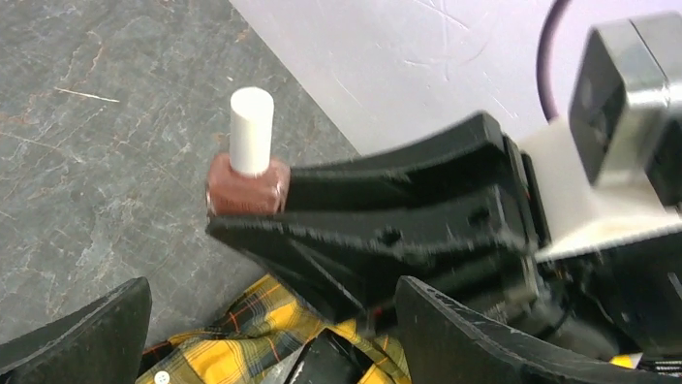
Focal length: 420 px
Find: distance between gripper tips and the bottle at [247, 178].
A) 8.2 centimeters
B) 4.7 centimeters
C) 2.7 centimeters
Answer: B
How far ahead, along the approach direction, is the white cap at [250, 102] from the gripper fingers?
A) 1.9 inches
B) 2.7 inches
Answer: A
